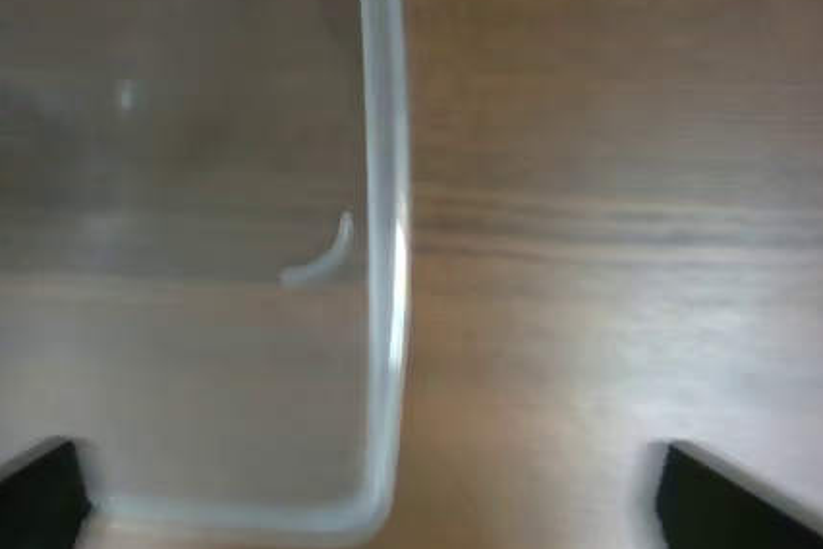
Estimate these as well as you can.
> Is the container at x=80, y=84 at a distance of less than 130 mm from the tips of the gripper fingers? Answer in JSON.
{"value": false}
